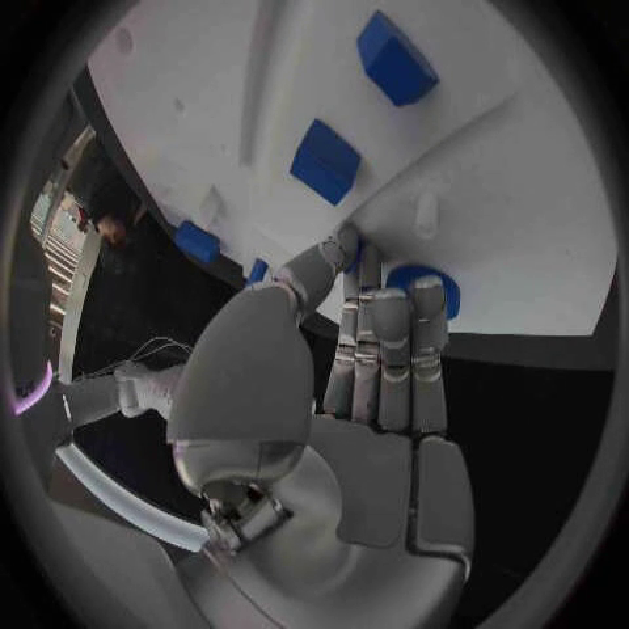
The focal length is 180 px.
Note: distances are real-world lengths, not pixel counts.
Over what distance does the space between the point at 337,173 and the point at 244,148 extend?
2.35 inches

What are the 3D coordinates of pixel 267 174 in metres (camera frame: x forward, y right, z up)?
(0.091, -0.029, 0.067)

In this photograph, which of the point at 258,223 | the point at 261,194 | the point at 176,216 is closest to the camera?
the point at 261,194

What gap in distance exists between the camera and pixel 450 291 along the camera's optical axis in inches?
3.89

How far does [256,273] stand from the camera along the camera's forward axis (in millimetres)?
181

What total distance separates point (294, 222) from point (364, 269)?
0.06 metres

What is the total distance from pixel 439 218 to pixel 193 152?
0.16 meters

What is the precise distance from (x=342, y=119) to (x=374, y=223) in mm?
56

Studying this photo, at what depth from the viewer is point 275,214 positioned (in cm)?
12.3

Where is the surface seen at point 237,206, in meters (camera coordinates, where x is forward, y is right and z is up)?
(0.135, -0.069, 0.075)

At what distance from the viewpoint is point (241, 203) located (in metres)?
0.13

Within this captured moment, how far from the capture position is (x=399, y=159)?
52 mm

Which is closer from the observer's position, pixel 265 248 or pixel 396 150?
pixel 396 150

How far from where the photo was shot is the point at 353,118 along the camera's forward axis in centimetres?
4.5

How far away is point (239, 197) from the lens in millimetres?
123

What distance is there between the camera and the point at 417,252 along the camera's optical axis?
99 mm

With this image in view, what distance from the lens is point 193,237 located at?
194 mm

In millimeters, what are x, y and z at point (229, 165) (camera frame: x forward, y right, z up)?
(94, -58, 79)

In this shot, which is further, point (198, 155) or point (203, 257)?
point (203, 257)

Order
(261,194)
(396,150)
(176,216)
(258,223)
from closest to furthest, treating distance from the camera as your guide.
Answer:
(396,150), (261,194), (258,223), (176,216)

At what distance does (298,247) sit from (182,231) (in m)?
0.17

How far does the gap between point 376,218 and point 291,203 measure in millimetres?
53

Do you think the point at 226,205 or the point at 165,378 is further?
the point at 165,378
